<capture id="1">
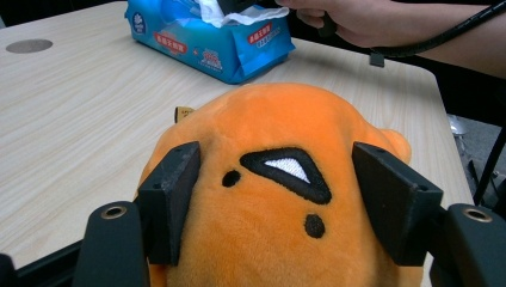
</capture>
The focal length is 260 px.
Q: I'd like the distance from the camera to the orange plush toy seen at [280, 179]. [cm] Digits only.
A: 8.2
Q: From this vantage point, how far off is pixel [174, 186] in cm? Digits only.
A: 7.0
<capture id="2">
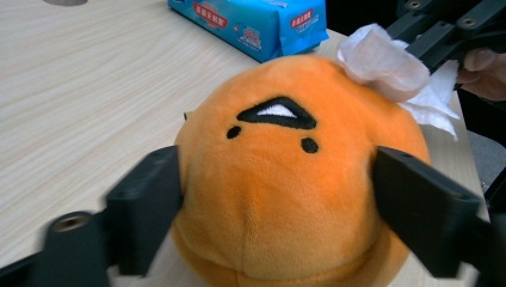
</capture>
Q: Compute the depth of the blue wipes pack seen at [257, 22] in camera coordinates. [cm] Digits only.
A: 28.5
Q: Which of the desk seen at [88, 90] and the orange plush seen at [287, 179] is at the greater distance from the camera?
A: desk
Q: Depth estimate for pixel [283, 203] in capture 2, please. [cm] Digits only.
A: 7.6
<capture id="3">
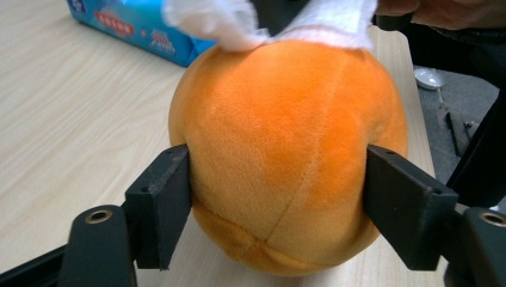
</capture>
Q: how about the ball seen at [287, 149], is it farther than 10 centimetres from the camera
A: no
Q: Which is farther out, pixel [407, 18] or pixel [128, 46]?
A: pixel [128, 46]
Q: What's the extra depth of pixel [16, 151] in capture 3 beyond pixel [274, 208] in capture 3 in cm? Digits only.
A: 11.8
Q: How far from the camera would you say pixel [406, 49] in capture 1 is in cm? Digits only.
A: 30.7
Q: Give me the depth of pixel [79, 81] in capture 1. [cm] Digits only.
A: 28.3
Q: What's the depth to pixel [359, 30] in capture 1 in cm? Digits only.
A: 30.8
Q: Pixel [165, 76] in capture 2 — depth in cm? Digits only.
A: 25.8
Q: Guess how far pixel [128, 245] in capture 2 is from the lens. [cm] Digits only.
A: 6.1
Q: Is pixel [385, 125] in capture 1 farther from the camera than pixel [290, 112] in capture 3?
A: yes
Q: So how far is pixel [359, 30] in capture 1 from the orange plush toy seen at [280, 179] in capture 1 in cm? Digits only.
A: 29.4
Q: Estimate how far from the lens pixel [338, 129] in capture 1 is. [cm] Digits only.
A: 9.6
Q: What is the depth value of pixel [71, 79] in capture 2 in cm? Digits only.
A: 23.0
